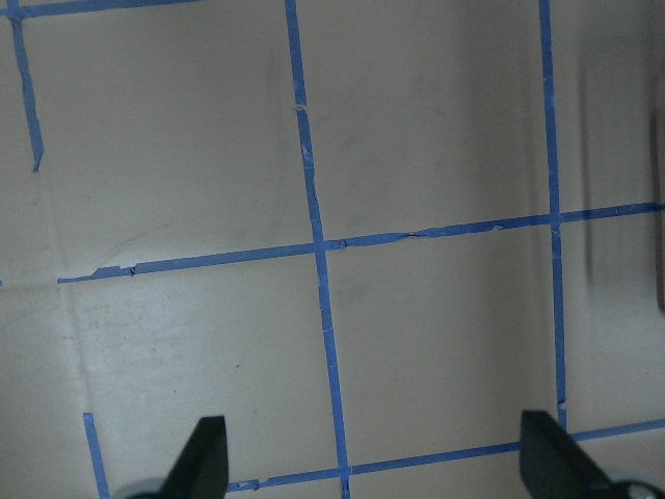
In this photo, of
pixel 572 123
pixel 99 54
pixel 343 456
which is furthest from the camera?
pixel 343 456

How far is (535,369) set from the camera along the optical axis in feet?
1.656

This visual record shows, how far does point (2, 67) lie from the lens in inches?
16.77

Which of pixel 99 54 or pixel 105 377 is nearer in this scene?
pixel 99 54

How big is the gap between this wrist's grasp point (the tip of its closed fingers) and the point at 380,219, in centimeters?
32.4

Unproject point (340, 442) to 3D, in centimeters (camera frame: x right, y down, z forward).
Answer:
(0.6, 20.0, 50.1)

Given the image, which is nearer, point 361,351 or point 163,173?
point 163,173

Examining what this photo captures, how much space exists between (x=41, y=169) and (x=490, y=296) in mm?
446

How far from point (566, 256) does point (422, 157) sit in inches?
7.08

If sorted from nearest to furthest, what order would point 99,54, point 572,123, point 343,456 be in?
point 99,54
point 572,123
point 343,456

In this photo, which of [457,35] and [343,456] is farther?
[343,456]

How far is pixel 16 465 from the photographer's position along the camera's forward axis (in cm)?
48.0

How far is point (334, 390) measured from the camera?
492 millimetres

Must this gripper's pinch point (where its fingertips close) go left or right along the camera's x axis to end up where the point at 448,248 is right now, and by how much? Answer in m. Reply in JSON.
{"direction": "right", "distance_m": 0.101}

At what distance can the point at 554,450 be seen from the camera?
0.122 metres

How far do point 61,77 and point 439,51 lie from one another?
0.344 metres

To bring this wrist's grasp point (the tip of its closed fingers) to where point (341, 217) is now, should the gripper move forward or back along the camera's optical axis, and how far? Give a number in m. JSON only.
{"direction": "forward", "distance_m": 0.307}

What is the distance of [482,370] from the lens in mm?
501

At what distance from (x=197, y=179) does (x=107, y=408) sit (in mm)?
244

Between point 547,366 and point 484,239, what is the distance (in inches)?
6.02

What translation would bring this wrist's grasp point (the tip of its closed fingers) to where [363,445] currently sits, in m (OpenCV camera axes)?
(0.018, 0.146, 0.343)

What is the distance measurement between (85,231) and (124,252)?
0.039 metres

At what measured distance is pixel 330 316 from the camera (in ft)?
1.578

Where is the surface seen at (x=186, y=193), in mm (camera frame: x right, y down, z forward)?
(-139, -52, 454)

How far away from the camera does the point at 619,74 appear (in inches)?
18.35

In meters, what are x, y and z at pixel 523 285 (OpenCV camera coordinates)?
(0.191, 0.036, 0.490)

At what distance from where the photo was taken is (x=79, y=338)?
1.529 feet
